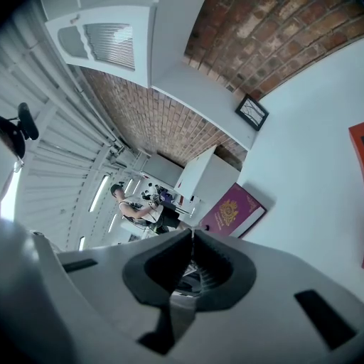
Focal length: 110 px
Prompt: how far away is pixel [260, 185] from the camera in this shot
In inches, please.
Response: 11.6in

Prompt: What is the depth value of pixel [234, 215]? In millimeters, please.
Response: 291mm

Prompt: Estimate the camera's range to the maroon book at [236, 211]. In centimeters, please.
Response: 29.2cm

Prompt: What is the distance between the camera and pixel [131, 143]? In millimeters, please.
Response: 2960mm

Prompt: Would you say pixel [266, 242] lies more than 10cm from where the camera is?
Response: yes

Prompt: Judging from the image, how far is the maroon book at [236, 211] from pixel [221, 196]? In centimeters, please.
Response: 77.6cm

